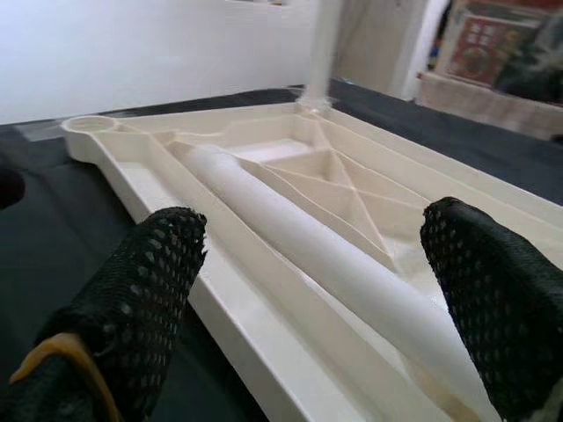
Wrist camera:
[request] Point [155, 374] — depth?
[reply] About 6.6 centimetres
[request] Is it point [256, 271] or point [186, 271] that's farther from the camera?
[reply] Point [256, 271]
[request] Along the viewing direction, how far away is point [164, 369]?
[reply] About 7.0 centimetres
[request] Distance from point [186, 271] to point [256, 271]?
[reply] About 11.7 centimetres
